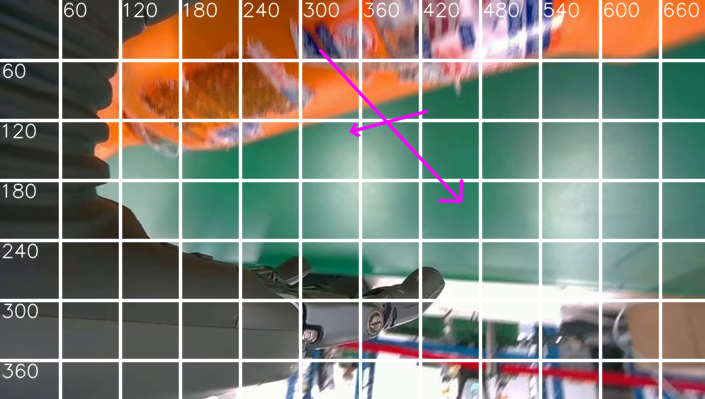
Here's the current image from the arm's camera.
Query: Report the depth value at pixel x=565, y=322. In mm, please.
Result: 840
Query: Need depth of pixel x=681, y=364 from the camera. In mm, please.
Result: 530
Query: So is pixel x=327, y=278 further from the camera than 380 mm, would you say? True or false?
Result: True
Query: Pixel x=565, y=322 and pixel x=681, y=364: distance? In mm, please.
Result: 313
